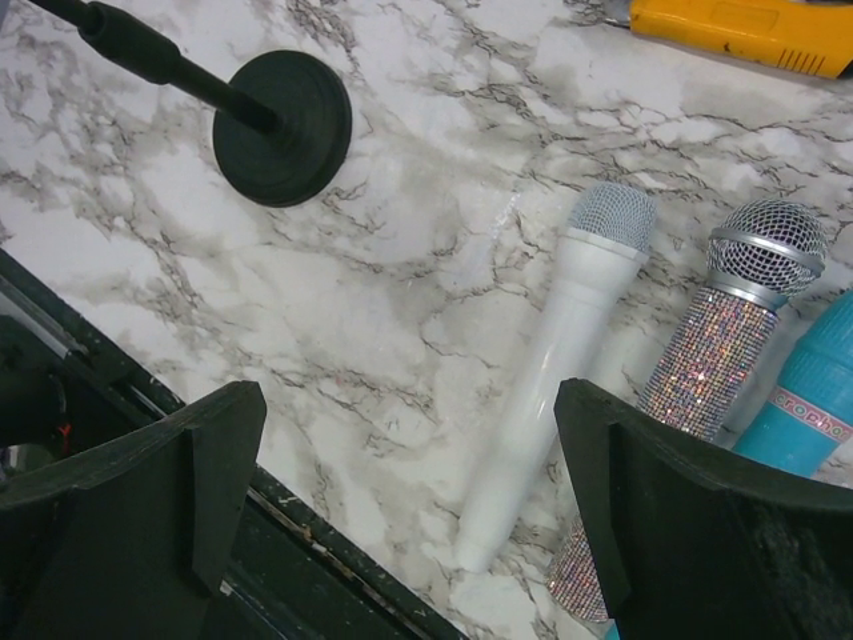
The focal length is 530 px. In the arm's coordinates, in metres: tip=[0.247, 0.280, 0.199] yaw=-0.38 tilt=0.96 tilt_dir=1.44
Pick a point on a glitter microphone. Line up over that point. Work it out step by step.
Glitter microphone: at (768, 250)
Spot straight below the gripper: (515, 368)
Error right in the picture ≈ 0.122 m
Error up in the picture ≈ 0.055 m
Picture right, in the arm's axes = (cos(yaw), sin(yaw)) = (cos(-0.38), sin(-0.38)) = (0.929, -0.371)
Picture up, in the arm's axes = (-sin(yaw), cos(yaw)) = (0.371, 0.929)
Move = error right * picture right + error up * picture up = 0.122 * (0.929, -0.371) + 0.055 * (0.371, 0.929) = (0.134, 0.006) m
New position = tip + move = (0.247, 0.280) + (0.134, 0.006) = (0.381, 0.286) m
Length of the move = sqrt(0.134^2 + 0.006^2) = 0.134 m
Lined up already (within 0.02 m)? 0.134 >= 0.02, so no
